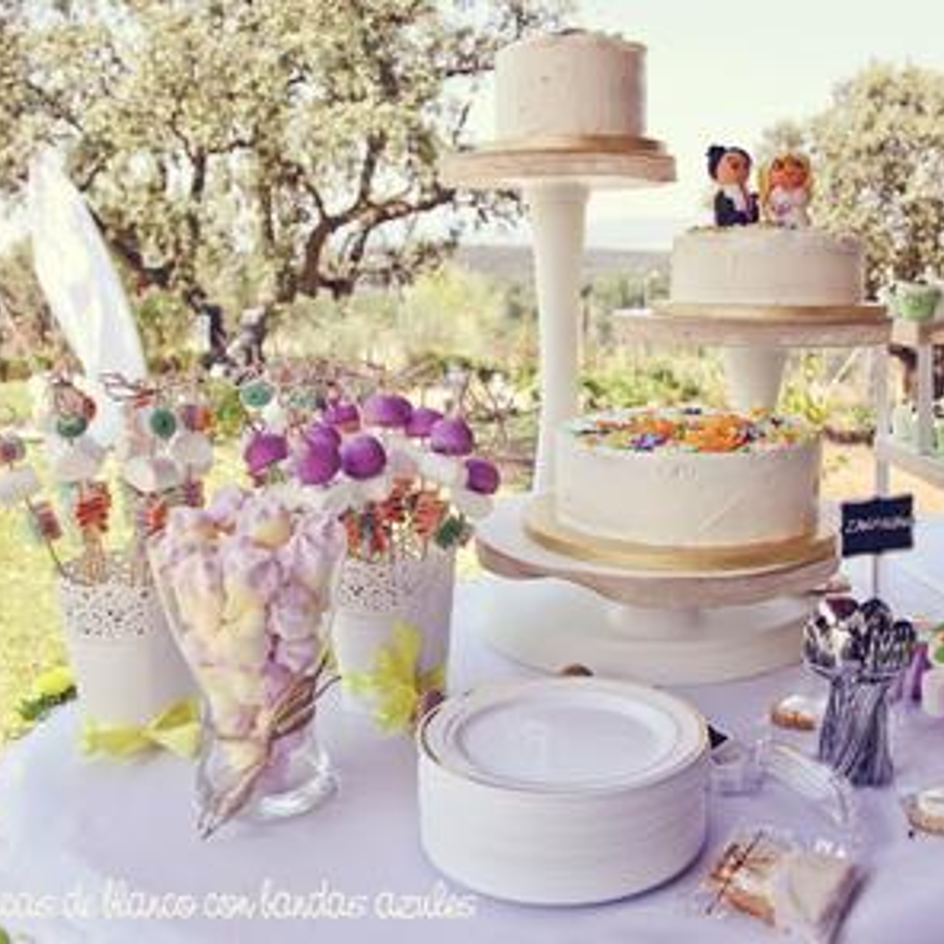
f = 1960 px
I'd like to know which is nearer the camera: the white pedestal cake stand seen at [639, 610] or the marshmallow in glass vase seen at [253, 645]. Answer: marshmallow in glass vase
